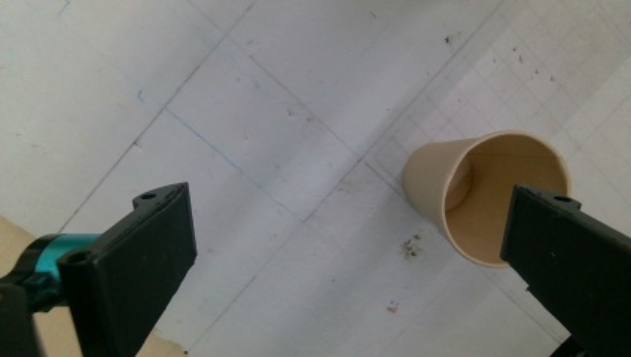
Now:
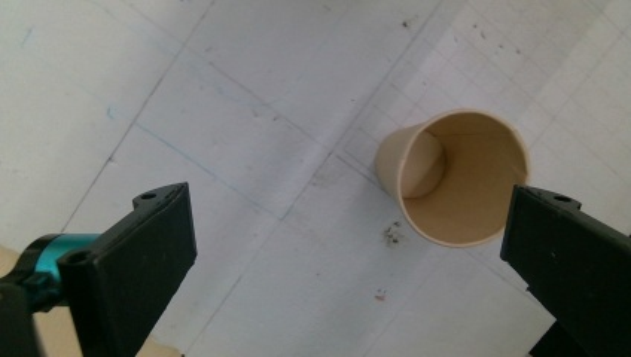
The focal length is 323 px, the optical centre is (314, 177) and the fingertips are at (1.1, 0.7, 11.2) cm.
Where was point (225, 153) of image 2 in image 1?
[254, 149]
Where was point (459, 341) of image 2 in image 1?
out of view
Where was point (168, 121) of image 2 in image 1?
[200, 110]
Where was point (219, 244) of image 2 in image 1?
[237, 241]
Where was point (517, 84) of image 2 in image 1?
[547, 110]
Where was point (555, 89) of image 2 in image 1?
[583, 120]
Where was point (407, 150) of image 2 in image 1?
[455, 165]
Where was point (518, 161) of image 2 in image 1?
[559, 187]
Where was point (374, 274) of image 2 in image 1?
[389, 285]
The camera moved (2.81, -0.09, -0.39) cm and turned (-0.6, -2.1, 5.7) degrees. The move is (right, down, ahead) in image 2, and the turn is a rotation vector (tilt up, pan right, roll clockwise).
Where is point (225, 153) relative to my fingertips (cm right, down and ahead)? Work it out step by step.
In image 1: (254, 149)
Lens distortion: small
Without the rotation = (254, 149) rotated by (0.6, 2.1, -5.7) degrees = (263, 151)
Shift in x = 263 − 225 = 38 px
Pixels from centre = 263 − 314 = -51 px
Depth = (focal length × move right − pixels from centre × move ahead) / shift = (323 × 2.81 − (-51) × (-0.39)) / 38 = (907.63 − 19.89) / 38 = 887.74 / 38 = 23.4 cm
Right of the camera = (x − centre x) × depth / focal length = (225 − 314) × 23.4 / 323 = -6.4 cm
Down from the camera = (y − centre y) × depth / focal length = (153 − 177) × 23.4 / 323 = -1.7 cm
From the fingertips = (right, down, depth) − fingertips = (-6.4, -1.7, 23.4) − (1.1, 0.7, 11.2) = (-7.5, -2.4, 12.2) cm
Would closing now pinch that exact spot? no
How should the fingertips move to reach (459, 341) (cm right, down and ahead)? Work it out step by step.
In image 1: out of view, so can't triangulate
Depth by eye ≈ 26.3 cm
Right of the camera ≈ 11.9 cm
Down from the camera ≈ 13.5 cm
From the fingertips = (right, down, depth) − fingertips = (11.9, 13.5, 26.3) − (1.1, 0.7, 11.2) = (10.8, 12.8, 15.1) cm
Would closing now pinch that exact spot? no
